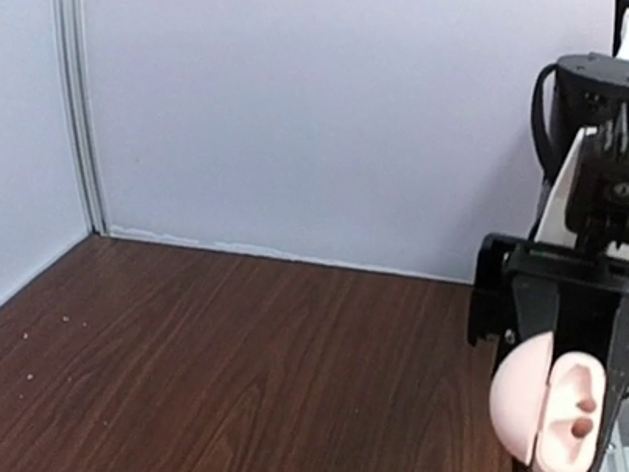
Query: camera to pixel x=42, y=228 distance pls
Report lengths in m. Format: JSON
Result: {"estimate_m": 0.786}
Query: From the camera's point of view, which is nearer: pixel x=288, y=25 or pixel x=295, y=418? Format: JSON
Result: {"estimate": "pixel x=295, y=418"}
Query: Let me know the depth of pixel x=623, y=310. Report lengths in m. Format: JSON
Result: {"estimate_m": 0.183}
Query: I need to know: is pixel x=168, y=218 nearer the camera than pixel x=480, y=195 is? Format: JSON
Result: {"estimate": false}
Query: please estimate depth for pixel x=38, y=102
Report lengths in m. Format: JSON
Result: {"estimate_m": 0.747}
